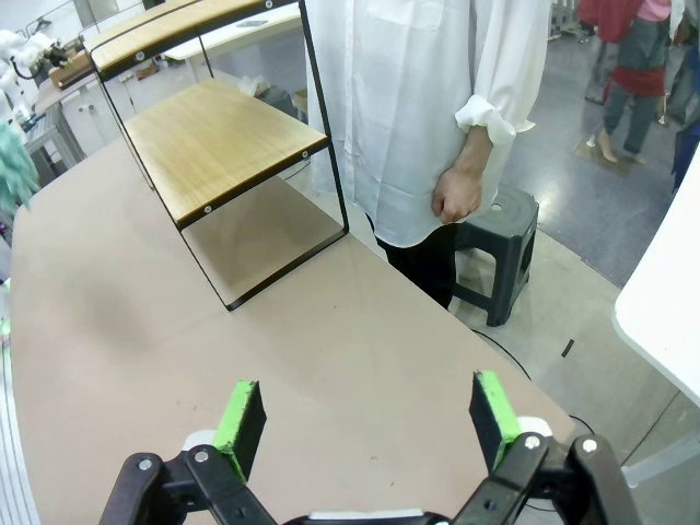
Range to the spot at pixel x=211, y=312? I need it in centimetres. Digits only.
50.9

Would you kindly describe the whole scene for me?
An open two-fingered gripper with green on its fingertips is above a beige table, which holds a rack with wooden boards and a thin black frame. A person in a white shirt stands beside the table, near a dark stool. The background looks like a busy indoor workspace with a robot arm and other equipment.

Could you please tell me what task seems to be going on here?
A robot gripper is held open over a table, apparently getting ready to work with the items on it while a person stands nearby.

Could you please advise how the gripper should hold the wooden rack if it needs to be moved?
Grip the thin black frame gently.

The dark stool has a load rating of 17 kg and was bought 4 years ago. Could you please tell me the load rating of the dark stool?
The dark stool has a load rating of 17 kg.

